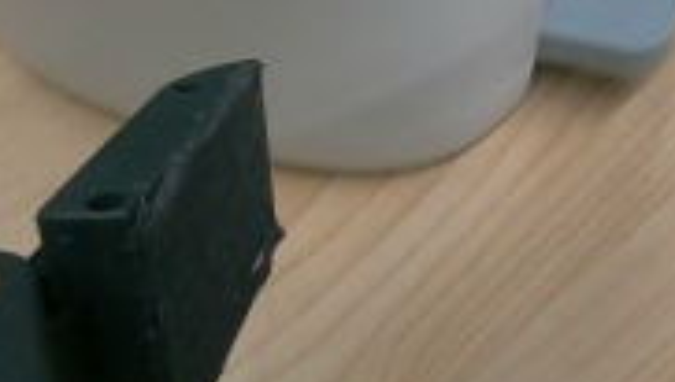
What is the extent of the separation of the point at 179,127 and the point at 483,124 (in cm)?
13.1

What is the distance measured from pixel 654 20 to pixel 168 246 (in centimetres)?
15.8

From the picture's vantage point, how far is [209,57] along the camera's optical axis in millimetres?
188

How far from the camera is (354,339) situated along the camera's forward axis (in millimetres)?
193

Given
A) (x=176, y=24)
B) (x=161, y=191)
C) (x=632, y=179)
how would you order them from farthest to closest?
(x=632, y=179), (x=176, y=24), (x=161, y=191)

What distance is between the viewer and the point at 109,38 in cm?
19.9

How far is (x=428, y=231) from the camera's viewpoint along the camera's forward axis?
20.5cm

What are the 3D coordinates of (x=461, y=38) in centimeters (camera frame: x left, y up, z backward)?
(-2.8, 3.3, -17.4)

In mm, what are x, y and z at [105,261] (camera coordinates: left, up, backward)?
(20, -6, -77)

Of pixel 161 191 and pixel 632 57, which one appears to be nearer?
pixel 161 191

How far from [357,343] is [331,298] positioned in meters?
0.013

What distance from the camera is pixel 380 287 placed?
0.654ft

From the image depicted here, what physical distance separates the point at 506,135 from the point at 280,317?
0.253 feet

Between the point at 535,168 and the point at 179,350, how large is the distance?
14.7 centimetres

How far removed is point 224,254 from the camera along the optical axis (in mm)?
94

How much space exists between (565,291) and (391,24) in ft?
0.255

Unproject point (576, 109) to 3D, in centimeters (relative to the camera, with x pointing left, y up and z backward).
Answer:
(-6.8, 2.3, -22.0)

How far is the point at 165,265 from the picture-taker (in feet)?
0.261

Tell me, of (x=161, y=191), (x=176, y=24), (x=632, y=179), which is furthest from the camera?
(x=632, y=179)

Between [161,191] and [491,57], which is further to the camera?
[491,57]

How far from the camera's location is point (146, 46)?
0.194 metres

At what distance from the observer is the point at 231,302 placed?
0.096 m

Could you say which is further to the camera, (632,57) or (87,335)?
(632,57)
